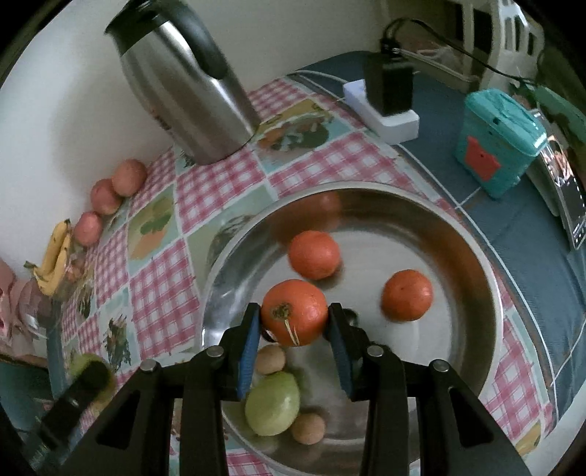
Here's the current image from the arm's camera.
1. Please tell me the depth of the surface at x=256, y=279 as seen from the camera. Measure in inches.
7.7 inches
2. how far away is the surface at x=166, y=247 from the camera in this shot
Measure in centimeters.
25.8 centimeters
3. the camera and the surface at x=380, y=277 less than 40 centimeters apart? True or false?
true
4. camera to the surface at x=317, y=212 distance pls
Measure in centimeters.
18.6 centimeters
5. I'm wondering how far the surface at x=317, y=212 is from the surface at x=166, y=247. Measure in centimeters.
19.8 centimeters
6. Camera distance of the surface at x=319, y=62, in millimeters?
338 millimeters
